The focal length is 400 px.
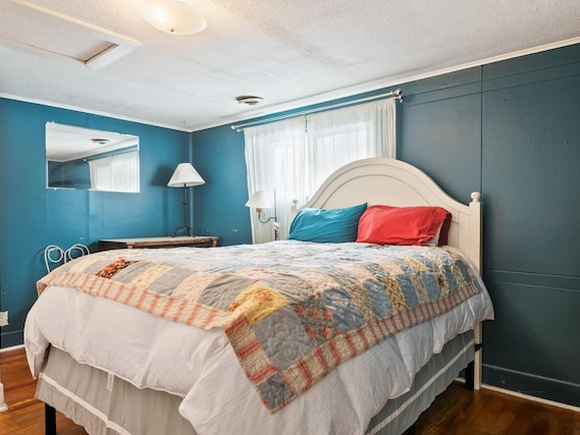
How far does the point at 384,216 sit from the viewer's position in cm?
291

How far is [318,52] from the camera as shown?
2.67 m

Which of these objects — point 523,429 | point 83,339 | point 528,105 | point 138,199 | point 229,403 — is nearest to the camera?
point 229,403

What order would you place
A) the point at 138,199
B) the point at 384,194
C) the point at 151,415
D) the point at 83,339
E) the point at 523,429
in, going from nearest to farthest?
1. the point at 151,415
2. the point at 83,339
3. the point at 523,429
4. the point at 384,194
5. the point at 138,199

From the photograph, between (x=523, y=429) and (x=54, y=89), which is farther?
(x=54, y=89)

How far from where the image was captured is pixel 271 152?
411 centimetres

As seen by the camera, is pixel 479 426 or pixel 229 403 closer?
pixel 229 403

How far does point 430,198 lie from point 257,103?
1.82m

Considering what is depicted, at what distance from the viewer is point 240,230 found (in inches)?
176

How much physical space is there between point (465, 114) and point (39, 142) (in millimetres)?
3659

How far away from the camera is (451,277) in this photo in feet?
7.48

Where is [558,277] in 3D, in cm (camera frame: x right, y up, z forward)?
(169, -38, 258)

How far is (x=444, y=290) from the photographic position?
213 centimetres

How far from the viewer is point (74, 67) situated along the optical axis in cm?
286

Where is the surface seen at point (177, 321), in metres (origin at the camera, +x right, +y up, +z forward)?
(-0.36, -0.33, 1.28)

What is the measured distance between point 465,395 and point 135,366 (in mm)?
2181

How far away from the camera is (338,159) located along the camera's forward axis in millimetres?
3583

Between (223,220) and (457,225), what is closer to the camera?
(457,225)

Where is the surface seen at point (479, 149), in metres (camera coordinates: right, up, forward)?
(1.34, 0.48, 2.88)

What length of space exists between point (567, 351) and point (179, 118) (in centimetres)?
397

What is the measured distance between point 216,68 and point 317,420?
2.51 metres

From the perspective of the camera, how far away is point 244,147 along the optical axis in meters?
4.41

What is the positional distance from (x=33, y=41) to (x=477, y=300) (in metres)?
3.14
